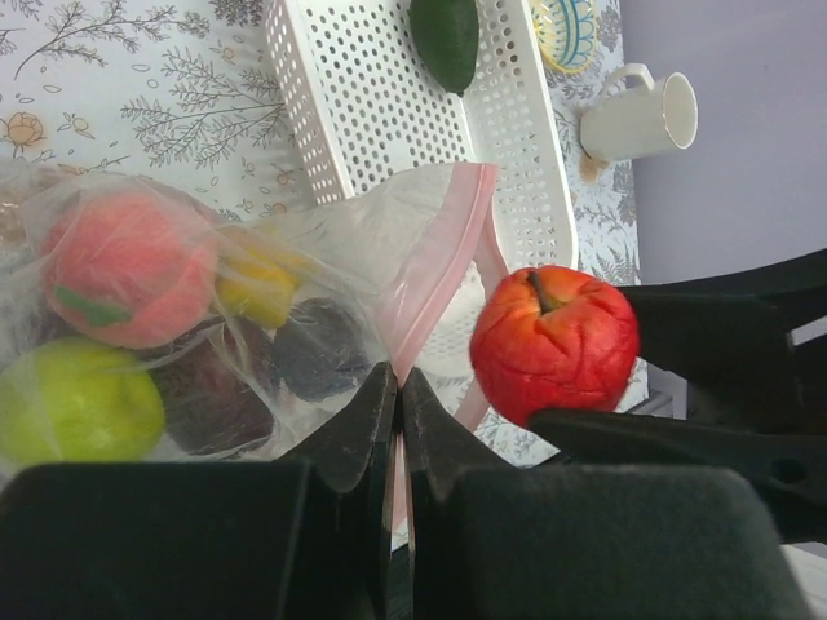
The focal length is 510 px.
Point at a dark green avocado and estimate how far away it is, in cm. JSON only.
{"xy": [446, 39], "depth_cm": 43.5}
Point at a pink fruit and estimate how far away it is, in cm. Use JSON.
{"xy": [127, 268], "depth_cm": 21.8}
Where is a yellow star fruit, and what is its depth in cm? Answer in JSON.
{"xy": [256, 287], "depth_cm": 25.6}
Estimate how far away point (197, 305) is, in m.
0.24
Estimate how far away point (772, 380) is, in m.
0.20
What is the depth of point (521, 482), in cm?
3.3
